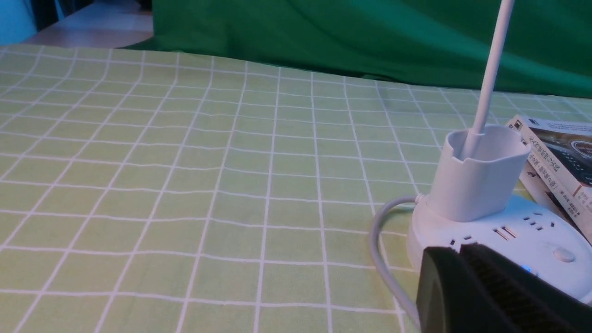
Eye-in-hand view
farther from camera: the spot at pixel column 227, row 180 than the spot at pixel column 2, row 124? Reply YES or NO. NO
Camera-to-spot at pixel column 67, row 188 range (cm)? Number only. 37.6
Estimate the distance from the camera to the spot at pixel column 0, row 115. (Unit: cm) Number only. 48.0
